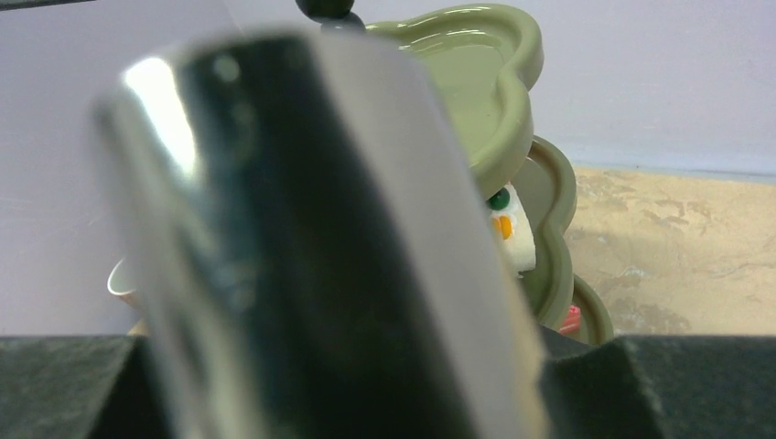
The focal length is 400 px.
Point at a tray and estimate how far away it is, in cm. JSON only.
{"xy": [475, 41], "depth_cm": 24.2}
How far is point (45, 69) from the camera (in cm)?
45.6
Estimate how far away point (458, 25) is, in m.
0.256
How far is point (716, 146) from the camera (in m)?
0.426
